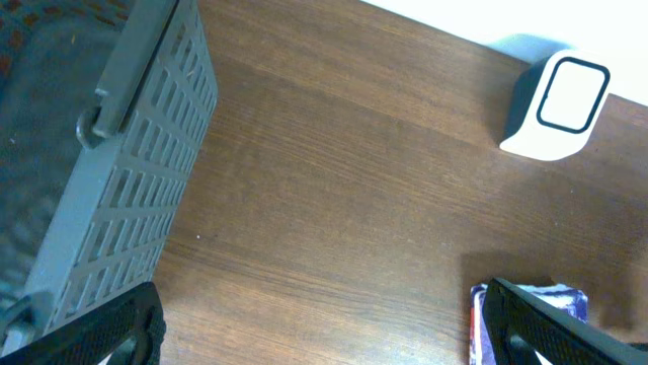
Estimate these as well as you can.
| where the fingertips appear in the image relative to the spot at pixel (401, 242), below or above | Below. |
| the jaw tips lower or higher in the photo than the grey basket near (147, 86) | Lower. |
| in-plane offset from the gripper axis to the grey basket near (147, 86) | 106 mm left; 38 mm up. |
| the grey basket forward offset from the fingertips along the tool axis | 130 mm. |
